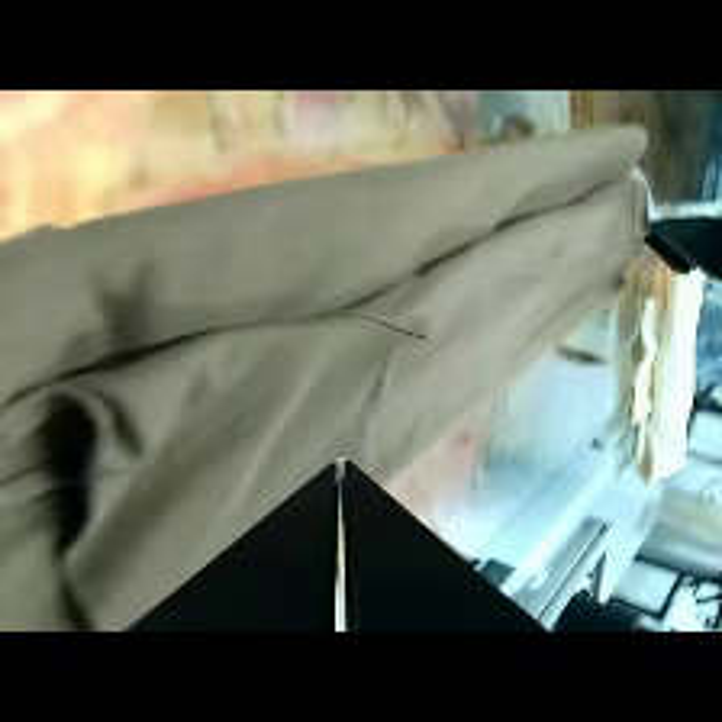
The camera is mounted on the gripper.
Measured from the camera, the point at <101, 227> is 25.0 cm away.
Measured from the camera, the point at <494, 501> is 64.9 cm away.
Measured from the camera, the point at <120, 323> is 26.3 cm away.
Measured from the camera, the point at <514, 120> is 49.8 cm away.
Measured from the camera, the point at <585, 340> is 73.4 cm away.
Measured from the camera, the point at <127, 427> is 25.7 cm away.
